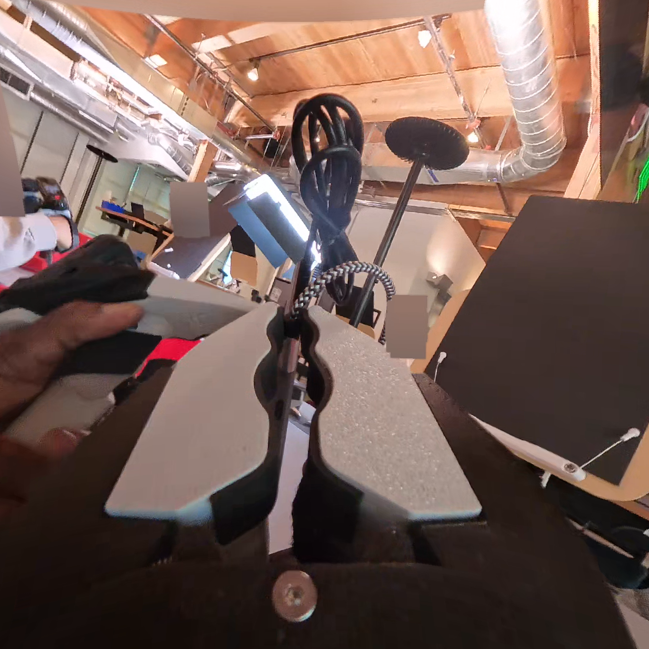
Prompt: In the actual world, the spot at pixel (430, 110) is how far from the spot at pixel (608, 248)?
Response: roughly 3501 millimetres

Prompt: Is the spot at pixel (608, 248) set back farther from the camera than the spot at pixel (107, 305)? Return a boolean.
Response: True

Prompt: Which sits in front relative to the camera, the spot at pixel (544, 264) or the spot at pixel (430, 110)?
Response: The spot at pixel (544, 264).

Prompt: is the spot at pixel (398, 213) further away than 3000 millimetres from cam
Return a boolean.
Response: False

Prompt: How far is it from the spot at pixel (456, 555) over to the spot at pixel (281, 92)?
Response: The distance is about 5727 millimetres.

